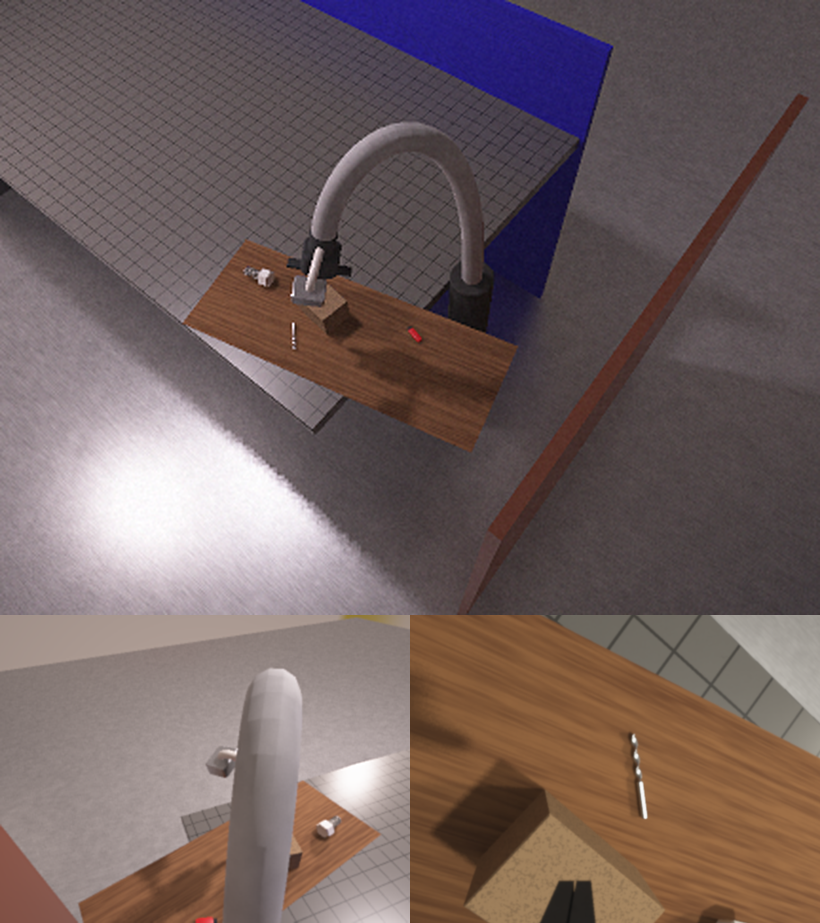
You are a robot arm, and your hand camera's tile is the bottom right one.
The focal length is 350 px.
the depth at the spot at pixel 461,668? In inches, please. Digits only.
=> 8.0
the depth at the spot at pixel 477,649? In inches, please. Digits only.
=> 8.0
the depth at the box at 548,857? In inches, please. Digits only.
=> 6.9
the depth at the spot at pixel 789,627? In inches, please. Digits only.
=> 40.2
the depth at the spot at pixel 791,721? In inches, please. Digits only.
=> 10.3
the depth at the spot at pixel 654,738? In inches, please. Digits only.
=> 9.4
